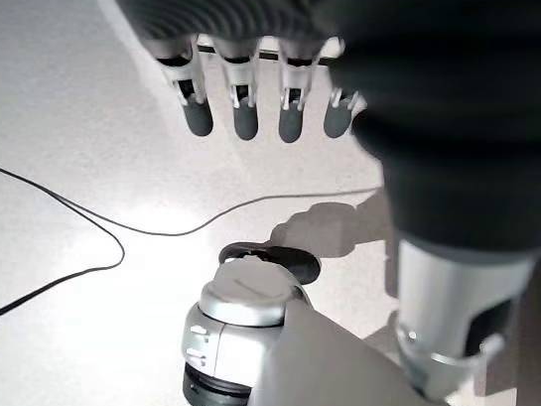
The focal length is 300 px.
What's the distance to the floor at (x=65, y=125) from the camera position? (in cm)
Its depth is about 58.5 cm.
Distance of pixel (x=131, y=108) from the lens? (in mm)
Close to 587 mm.
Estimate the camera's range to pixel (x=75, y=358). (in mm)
The camera is 510 mm from pixel (x=75, y=358).
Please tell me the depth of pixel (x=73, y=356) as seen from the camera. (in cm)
Approximately 51.0 cm.
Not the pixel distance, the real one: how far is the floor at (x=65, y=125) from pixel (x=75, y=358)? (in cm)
Approximately 41.7 cm.
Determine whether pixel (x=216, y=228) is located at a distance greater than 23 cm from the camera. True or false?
true
